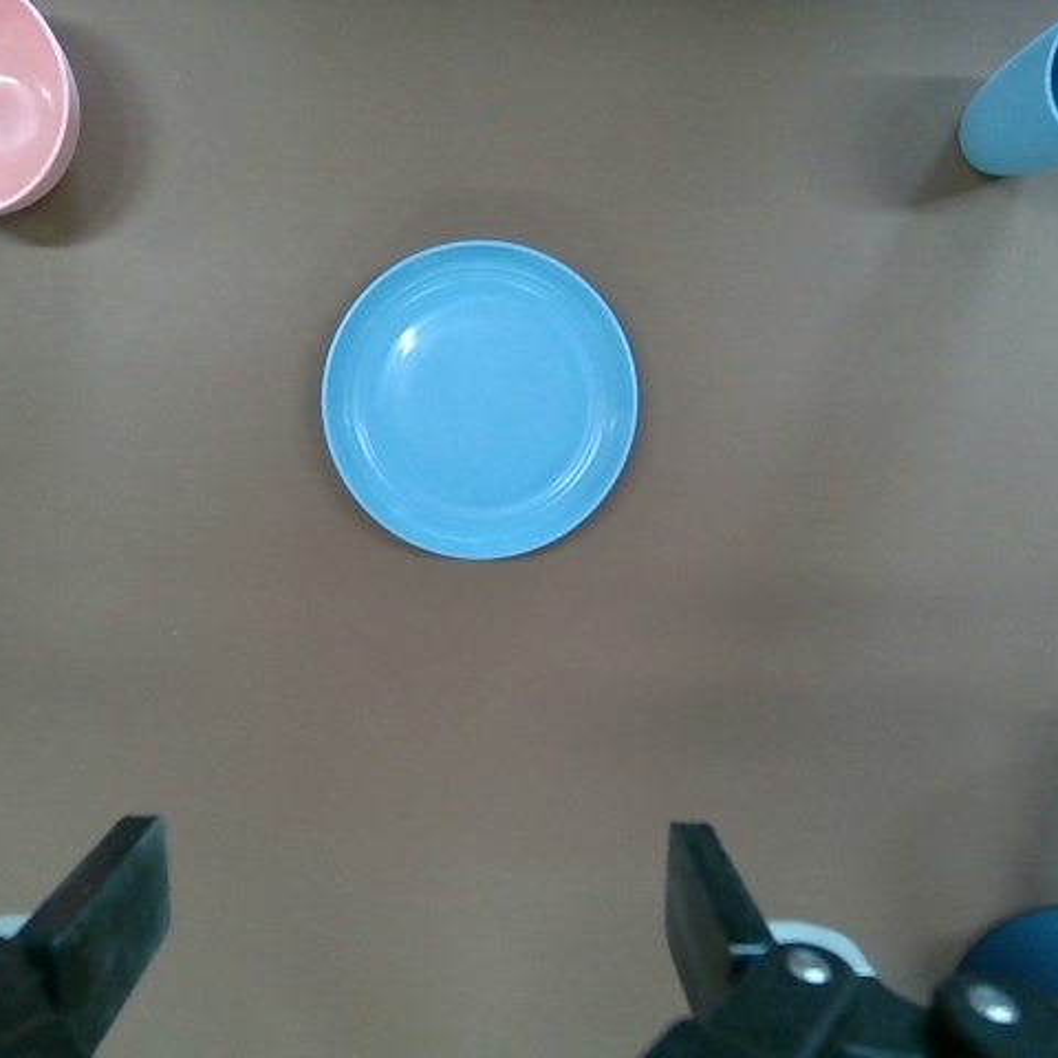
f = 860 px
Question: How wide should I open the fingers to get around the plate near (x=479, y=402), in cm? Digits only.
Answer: 20.0

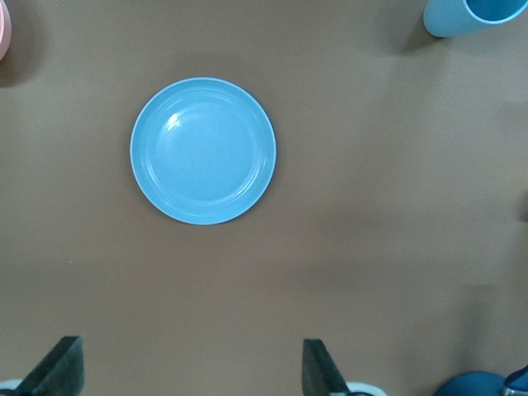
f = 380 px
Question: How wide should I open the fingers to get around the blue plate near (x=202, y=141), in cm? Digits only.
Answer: 20.0

